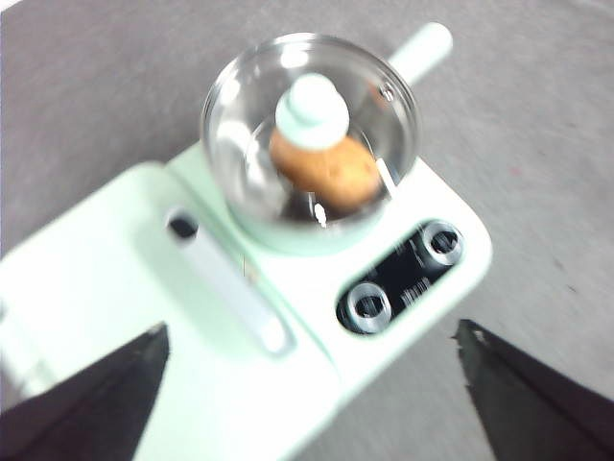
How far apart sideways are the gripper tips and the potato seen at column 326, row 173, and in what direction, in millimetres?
Right: 8 mm.

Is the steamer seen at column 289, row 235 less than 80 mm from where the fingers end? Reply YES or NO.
NO.

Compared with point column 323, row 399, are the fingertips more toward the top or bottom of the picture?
Top.

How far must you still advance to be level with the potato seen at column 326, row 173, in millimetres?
About 204 mm.

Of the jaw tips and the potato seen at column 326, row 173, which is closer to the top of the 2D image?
The potato seen at column 326, row 173.

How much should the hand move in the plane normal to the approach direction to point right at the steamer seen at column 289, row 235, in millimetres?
Left: 19 mm / down: 40 mm.

